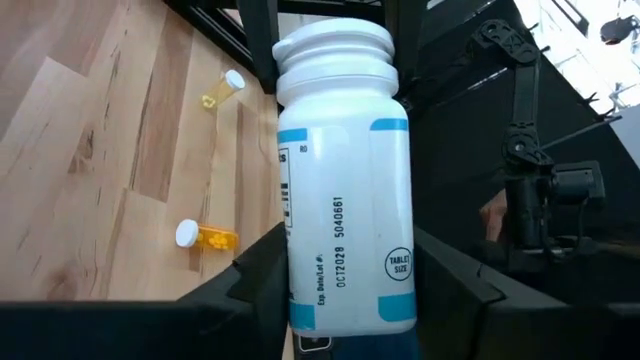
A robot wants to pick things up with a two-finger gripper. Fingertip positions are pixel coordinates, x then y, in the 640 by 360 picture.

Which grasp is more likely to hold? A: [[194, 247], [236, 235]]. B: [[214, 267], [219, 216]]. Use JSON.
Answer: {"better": "B", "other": "finger_hits_object"}

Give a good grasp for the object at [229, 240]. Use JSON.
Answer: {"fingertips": [[205, 258], [209, 218]]}

